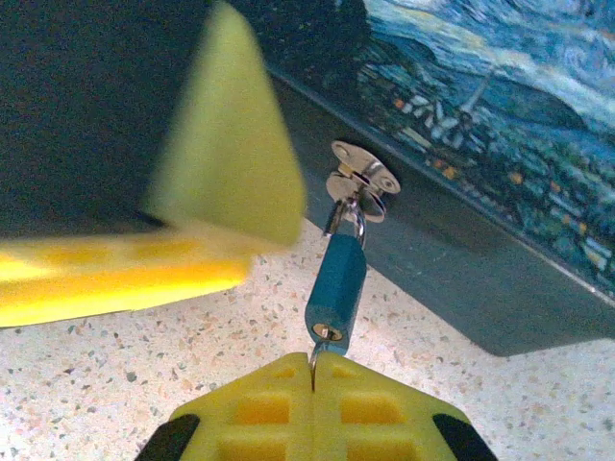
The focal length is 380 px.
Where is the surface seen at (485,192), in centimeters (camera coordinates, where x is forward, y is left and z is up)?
(9.2, -4.3, 1.0)

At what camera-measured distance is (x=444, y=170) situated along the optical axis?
0.09 metres

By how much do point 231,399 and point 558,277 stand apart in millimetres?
81

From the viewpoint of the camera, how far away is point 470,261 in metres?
0.11

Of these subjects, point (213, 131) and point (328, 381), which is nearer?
point (213, 131)

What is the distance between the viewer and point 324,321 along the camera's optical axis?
9.9 centimetres

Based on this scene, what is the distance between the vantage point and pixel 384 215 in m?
0.12

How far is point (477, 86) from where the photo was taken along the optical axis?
4.15 inches

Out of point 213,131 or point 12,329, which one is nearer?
point 213,131

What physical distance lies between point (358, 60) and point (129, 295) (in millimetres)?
87

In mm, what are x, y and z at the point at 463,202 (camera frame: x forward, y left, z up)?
(92, -38, 8)

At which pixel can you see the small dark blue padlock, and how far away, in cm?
[336,283], 9.7 cm

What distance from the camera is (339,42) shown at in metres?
0.11

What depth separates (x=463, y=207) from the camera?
0.09 metres

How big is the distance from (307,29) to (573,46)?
8.2 centimetres

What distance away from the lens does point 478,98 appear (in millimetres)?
104

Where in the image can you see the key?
(311, 353)

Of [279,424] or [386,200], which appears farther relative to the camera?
[386,200]

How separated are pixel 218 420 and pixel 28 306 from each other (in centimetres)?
4.9

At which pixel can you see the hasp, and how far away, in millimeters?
[360, 180], 111 millimeters
